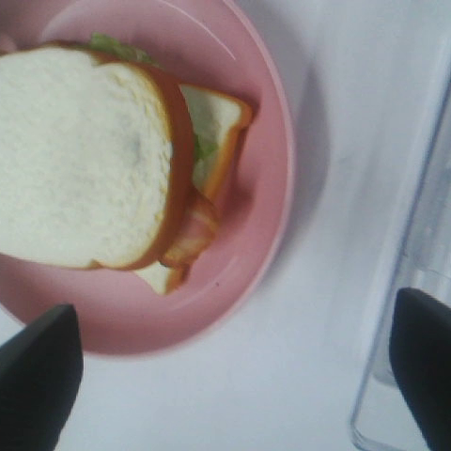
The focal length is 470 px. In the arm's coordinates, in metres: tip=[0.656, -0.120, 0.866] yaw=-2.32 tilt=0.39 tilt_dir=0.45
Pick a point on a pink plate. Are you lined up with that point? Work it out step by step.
Pink plate: at (204, 41)
Going straight down, the gripper lands at: (312, 217)
Gap right in the picture: about -0.057 m
Gap up in the picture: about 0.085 m
Picture right, in the arm's axes = (cos(yaw), sin(yaw)) = (cos(-2.32), sin(-2.32)) = (-0.681, -0.732)
Picture up, in the arm's axes = (-sin(yaw), cos(yaw)) = (0.732, -0.681)
Move = gap right * picture right + gap up * picture up = -0.057 * (-0.681, -0.732) + 0.085 * (0.732, -0.681) = (0.101, -0.016) m
Target = tip + move = (0.656, -0.120) + (0.101, -0.016) = (0.757, -0.136) m
Length of the move = sqrt(0.101^2 + (-0.016)^2) = 0.102 m
Lined up (within 0.02 m)? 0.102 >= 0.02, so no
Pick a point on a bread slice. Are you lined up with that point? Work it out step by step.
Bread slice: at (69, 163)
Going straight down, the gripper lands at: (312, 217)
Gap right in the picture: about -0.101 m
Gap up in the picture: about 0.029 m
Picture right, in the arm's axes = (cos(yaw), sin(yaw)) = (cos(-2.32), sin(-2.32)) = (-0.681, -0.732)
Picture up, in the arm's axes = (-sin(yaw), cos(yaw)) = (0.732, -0.681)
Move = gap right * picture right + gap up * picture up = -0.101 * (-0.681, -0.732) + 0.029 * (0.732, -0.681) = (0.090, 0.054) m
Target = tip + move = (0.656, -0.120) + (0.090, 0.054) = (0.746, -0.066) m
Length of the move = sqrt(0.090^2 + 0.054^2) = 0.105 m
Lined up (within 0.02 m)? 0.105 >= 0.02, so no
